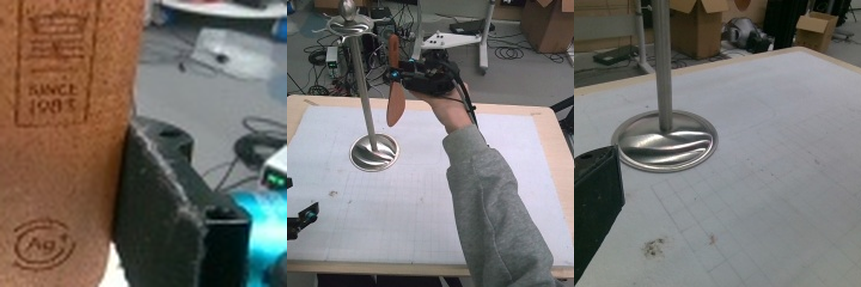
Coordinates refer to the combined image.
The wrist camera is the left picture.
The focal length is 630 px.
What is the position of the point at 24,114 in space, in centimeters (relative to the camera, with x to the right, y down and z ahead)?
(-1.7, -0.4, 9.0)

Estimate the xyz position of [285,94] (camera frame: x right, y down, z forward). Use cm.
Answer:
(47.6, -17.4, 242.3)

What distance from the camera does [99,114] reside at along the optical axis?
9.4 cm

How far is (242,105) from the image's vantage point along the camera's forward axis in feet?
7.593

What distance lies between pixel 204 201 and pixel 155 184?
1.0 centimetres

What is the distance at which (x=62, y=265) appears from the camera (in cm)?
10.2

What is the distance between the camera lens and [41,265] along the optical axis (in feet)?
0.330

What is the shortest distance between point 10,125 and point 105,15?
20 mm

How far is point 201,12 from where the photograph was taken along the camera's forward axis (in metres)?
2.718

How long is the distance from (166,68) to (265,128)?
19.61 inches

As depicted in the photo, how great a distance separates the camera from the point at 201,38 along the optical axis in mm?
2691

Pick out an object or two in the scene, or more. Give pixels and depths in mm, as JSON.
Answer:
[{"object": "slotted handle", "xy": [56, 161], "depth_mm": 95}]

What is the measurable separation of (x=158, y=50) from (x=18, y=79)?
2.580 meters

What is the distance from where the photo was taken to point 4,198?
94mm

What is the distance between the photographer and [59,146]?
0.094 meters
